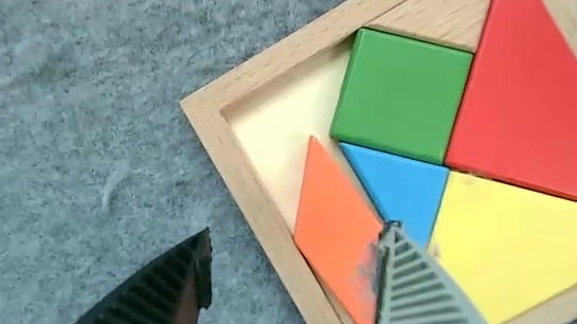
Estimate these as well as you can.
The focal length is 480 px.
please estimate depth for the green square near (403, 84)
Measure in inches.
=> roughly 6 in
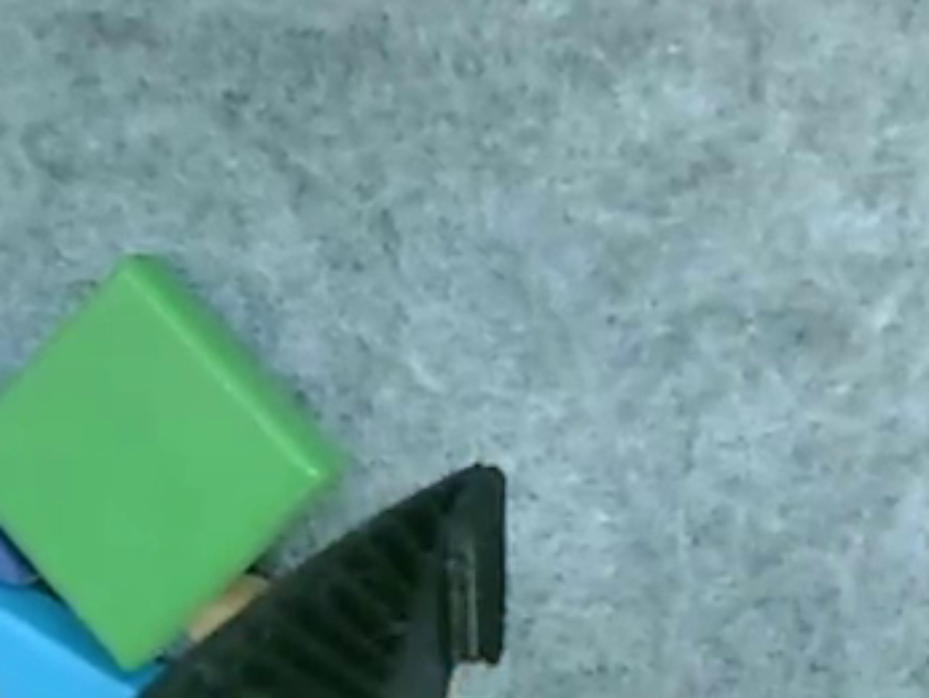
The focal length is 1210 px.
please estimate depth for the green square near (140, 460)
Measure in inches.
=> roughly 6 in
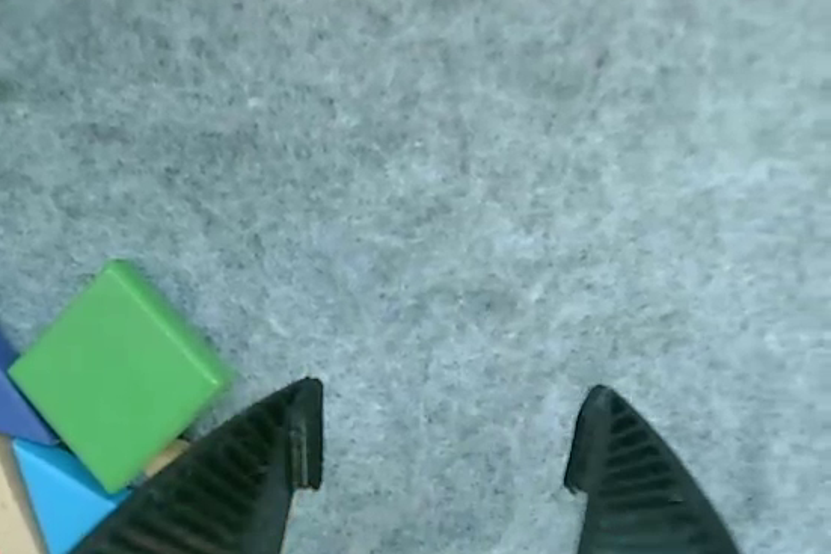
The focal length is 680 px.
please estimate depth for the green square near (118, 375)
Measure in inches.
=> roughly 6 in
